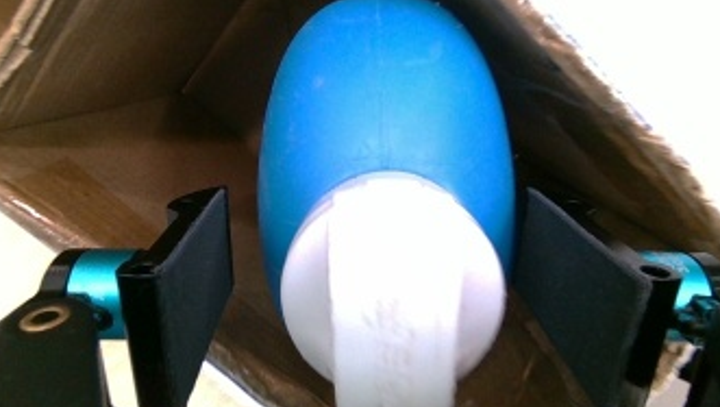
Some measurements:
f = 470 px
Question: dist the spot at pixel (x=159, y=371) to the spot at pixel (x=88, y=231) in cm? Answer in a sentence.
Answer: Between the spot at pixel (x=159, y=371) and the spot at pixel (x=88, y=231), the distance is 5.0 cm.

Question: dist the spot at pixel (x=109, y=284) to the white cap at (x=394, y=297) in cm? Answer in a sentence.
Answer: Between the spot at pixel (x=109, y=284) and the white cap at (x=394, y=297), the distance is 4.5 cm.

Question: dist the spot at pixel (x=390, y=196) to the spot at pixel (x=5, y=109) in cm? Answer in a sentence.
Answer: Between the spot at pixel (x=390, y=196) and the spot at pixel (x=5, y=109), the distance is 9.2 cm.

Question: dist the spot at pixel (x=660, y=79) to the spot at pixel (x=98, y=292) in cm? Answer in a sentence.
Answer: Between the spot at pixel (x=660, y=79) and the spot at pixel (x=98, y=292), the distance is 27.9 cm.

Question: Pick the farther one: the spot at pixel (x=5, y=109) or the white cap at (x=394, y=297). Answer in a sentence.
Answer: In this photo, of the spot at pixel (x=5, y=109) and the white cap at (x=394, y=297), the more distant one is the spot at pixel (x=5, y=109).

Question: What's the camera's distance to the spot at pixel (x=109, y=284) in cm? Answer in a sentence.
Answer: The spot at pixel (x=109, y=284) is at a depth of 7.1 cm.

